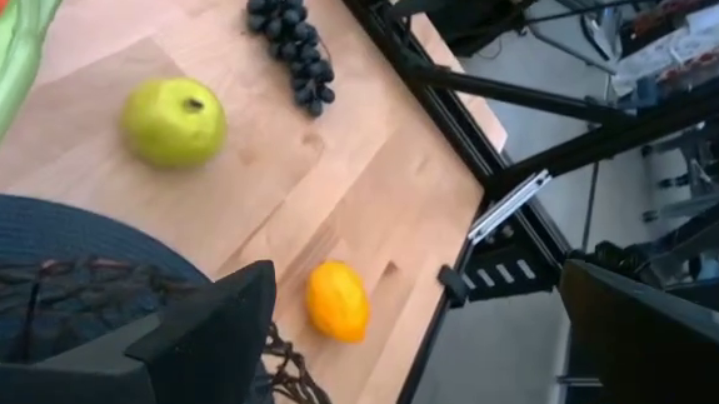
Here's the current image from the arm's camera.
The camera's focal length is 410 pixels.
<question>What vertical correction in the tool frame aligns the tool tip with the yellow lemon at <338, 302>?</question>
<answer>down: 14.3 centimetres</answer>
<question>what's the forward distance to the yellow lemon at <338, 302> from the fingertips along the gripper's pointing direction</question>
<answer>21.5 centimetres</answer>
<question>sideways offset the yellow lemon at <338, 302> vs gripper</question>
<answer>left: 4.7 centimetres</answer>
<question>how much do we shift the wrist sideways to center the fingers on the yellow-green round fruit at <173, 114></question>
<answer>left: 16.0 centimetres</answer>
